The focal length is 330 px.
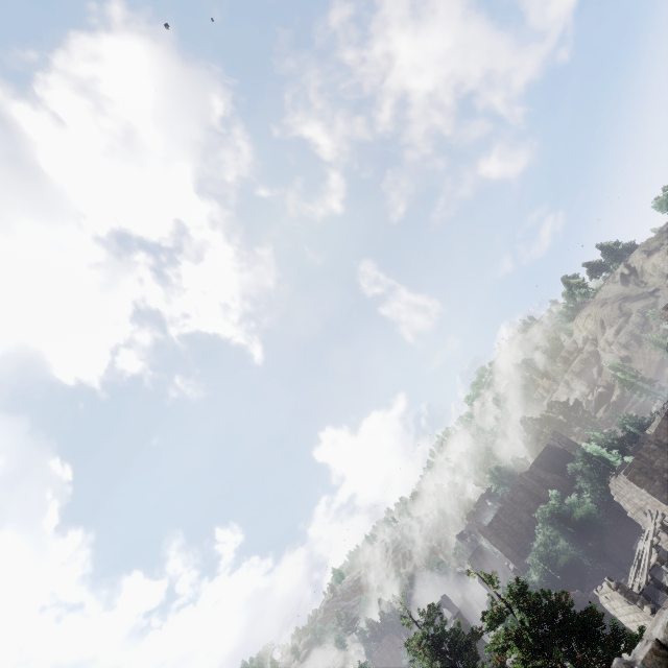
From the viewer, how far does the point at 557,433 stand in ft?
176

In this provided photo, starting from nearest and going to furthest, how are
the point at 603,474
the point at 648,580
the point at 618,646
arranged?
the point at 618,646
the point at 648,580
the point at 603,474

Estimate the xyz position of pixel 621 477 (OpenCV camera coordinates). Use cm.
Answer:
(2392, 1194, 2778)

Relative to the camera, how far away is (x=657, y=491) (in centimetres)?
2597

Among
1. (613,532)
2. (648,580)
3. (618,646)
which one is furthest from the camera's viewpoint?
(613,532)

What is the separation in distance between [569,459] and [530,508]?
15.3 m

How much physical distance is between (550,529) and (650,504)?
15085mm

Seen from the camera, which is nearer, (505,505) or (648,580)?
(648,580)

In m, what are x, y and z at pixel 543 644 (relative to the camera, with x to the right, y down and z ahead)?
(7.00, 10.39, 11.18)

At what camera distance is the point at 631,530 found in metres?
41.8

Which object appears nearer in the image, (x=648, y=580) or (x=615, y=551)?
(x=648, y=580)

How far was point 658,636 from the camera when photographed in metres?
5.26

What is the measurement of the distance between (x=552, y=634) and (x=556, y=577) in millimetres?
33198

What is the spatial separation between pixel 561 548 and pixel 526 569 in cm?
1011

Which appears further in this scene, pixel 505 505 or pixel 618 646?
pixel 505 505

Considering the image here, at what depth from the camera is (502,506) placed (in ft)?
156

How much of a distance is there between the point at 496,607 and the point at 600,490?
3779cm

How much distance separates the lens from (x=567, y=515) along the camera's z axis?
37781mm

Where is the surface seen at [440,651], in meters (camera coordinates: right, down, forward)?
(5.90, 17.53, 18.42)

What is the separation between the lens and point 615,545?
136ft

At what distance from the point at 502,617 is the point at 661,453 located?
86.8 feet

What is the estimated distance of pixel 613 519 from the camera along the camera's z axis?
141ft

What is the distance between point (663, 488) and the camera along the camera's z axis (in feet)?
85.1
